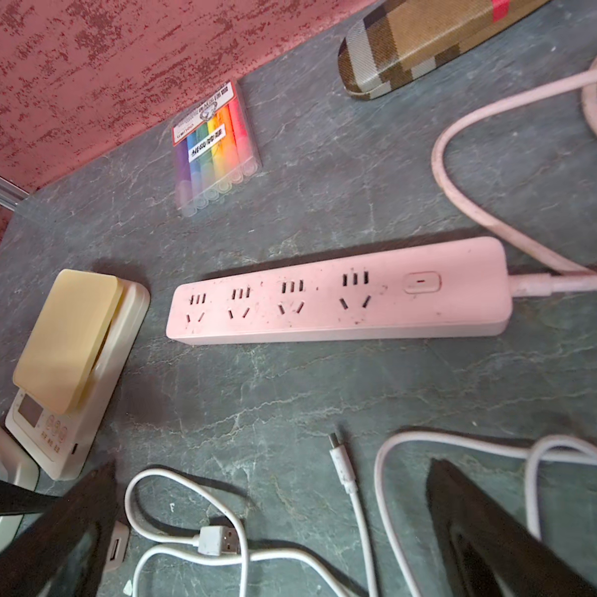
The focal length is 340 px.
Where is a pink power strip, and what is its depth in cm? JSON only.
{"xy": [338, 293], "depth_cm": 20.4}
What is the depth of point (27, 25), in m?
0.401
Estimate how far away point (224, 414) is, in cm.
24.9
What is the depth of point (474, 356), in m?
0.181
